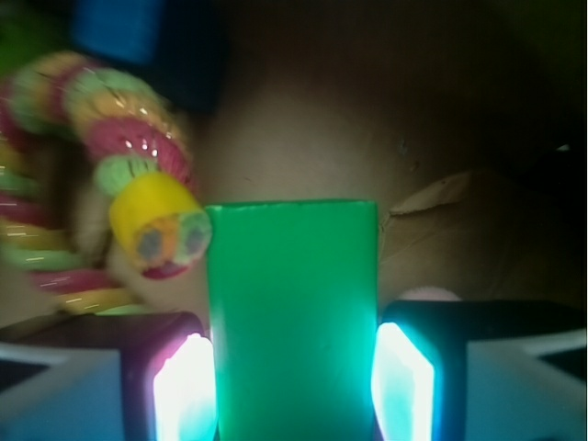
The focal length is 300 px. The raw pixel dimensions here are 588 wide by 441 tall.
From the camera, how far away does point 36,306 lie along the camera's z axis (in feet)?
0.376

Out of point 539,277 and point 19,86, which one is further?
point 539,277

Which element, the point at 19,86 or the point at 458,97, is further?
the point at 458,97

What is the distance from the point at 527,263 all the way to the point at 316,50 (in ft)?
0.383

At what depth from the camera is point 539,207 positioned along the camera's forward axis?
0.112 metres

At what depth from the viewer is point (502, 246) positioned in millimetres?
114

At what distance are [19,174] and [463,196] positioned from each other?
0.496 ft

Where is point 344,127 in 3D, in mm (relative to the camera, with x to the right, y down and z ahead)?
(25, -38, 117)

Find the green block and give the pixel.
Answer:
(292,317)

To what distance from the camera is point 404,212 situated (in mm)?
114

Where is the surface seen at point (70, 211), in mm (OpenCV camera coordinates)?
(-84, -5, 117)

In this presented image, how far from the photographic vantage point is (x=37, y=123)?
8.3cm

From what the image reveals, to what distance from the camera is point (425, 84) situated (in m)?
0.111

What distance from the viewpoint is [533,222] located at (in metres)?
0.112

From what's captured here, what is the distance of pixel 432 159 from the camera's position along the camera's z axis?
11.5 centimetres

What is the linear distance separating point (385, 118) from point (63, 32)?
0.386 ft

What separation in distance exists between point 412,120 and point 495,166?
0.037 meters
